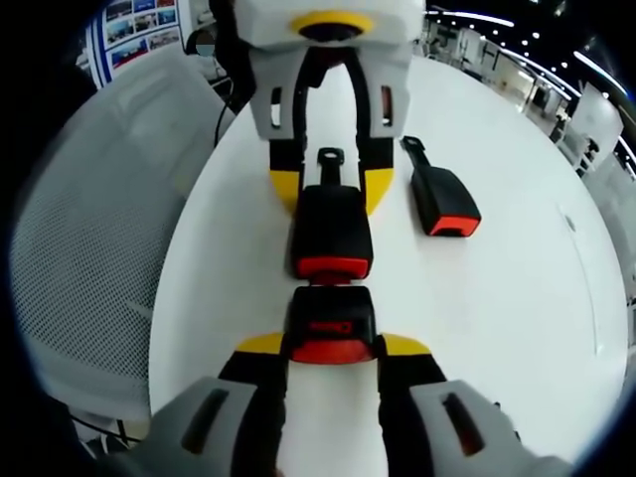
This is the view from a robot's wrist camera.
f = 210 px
Question: Would you say point column 175, row 159 or point column 455, row 105 is farther from the camera?
Answer: point column 455, row 105

Question: How far would I have to move to get from point column 165, row 316 to point column 430, row 270 in a straight line? Measure in cm.
Answer: 21.4

Question: In terms of distance to the camera, which is greater: point column 430, row 270 or point column 285, row 347?
Answer: point column 430, row 270

Question: Tell me the distance from the viewpoint to point column 190, row 339. Measure in cm.
Answer: 11.9

Question: Tell me if point column 421, row 201 is beyond 7 cm from the camera. Reply YES or NO.
Answer: YES

Question: How far off is point column 165, row 316 from whoever took this picture? Measure in cm.
Answer: 12.6

Question: What's the 3D distance point column 175, row 159 to point column 421, row 201? Measure in cm.
Answer: 28.7

Question: Find the real distance, not the image one, between point column 455, row 105 and point column 190, row 339. Measure in cm.
Answer: 61.5

